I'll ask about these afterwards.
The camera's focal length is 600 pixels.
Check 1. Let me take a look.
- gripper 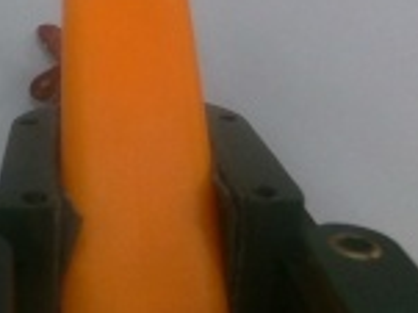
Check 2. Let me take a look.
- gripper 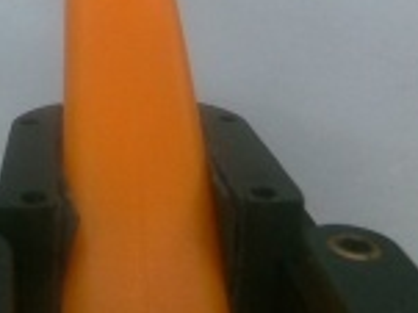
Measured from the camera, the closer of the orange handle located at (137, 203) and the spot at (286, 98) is the orange handle located at (137, 203).
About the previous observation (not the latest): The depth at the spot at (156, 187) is 3 inches.
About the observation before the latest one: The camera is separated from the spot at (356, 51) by 8 inches.
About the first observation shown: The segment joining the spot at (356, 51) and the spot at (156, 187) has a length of 6 inches.
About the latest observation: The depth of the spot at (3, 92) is 7 inches.
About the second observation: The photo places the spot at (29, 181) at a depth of 3 inches.
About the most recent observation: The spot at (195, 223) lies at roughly 3 inches from the camera.
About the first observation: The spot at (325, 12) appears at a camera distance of 8 inches.
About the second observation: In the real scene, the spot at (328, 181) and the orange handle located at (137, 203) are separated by 4 inches, point to point.
